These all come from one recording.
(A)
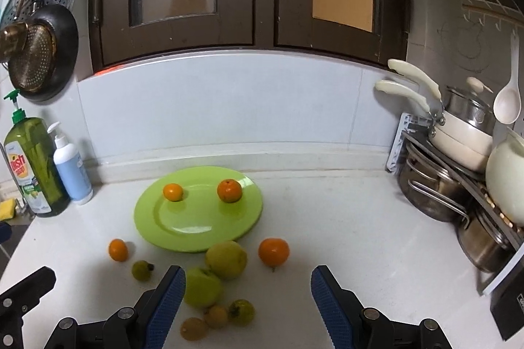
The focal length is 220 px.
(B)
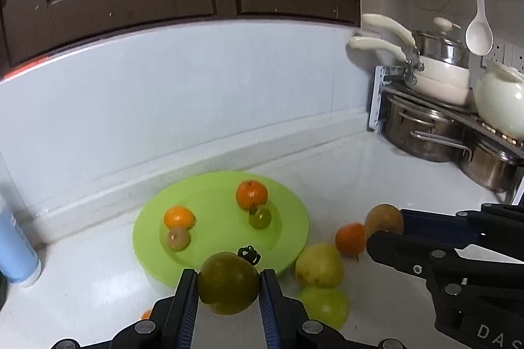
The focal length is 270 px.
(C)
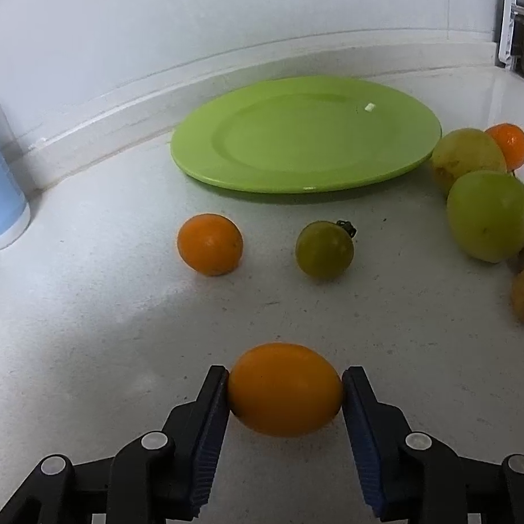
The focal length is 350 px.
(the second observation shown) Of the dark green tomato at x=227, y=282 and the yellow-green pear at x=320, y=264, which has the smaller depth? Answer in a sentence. Out of the dark green tomato at x=227, y=282 and the yellow-green pear at x=320, y=264, closest to the camera is the dark green tomato.
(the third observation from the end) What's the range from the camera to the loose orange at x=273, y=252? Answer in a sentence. The loose orange at x=273, y=252 appears at a camera distance of 27.6 cm.
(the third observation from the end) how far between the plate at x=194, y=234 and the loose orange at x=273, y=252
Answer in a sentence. Taking depth into account, the plate at x=194, y=234 and the loose orange at x=273, y=252 are 12.7 cm apart.
